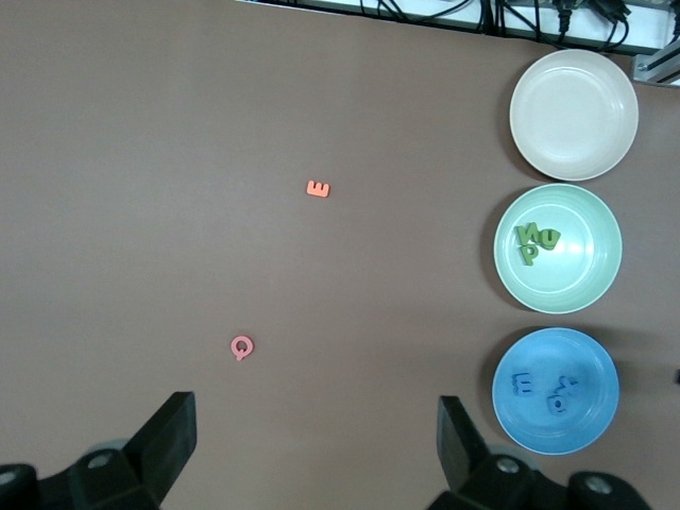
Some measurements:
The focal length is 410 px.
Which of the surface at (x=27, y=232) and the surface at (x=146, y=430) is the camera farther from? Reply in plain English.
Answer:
The surface at (x=27, y=232) lies farther out.
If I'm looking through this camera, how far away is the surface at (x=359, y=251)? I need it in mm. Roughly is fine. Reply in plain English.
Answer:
It's roughly 643 millimetres from the lens.
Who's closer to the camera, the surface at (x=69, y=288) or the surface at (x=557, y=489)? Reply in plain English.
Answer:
I'd say the surface at (x=557, y=489).
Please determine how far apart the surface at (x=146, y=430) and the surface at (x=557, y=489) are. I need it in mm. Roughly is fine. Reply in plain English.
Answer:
Close to 114 millimetres.
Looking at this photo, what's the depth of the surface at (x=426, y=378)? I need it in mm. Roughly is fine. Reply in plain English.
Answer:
650 millimetres or so.
